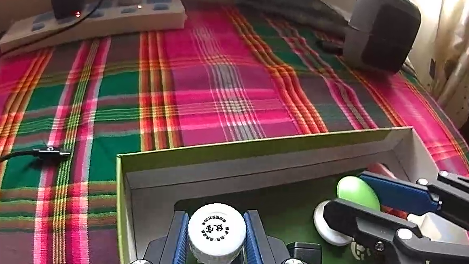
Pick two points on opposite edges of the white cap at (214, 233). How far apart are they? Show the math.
True size: about 2.6 cm
Opposite edges: (189, 221), (241, 247)
Size in pixels = sqrt((241 - 189)^2 + (247 - 221)^2) = 58 px
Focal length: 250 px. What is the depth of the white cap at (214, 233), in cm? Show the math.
Distance from the camera = focal length * true size / size in pixels = 250 * 2.6 / 58 = 11.2 cm
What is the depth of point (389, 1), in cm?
21.0
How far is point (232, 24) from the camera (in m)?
0.32
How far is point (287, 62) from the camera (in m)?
0.27
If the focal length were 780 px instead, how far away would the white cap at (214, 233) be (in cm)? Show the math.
Distance from the camera = focal length * true size / size in pixels = 780 * 2.6 / 58 = 35.0 cm
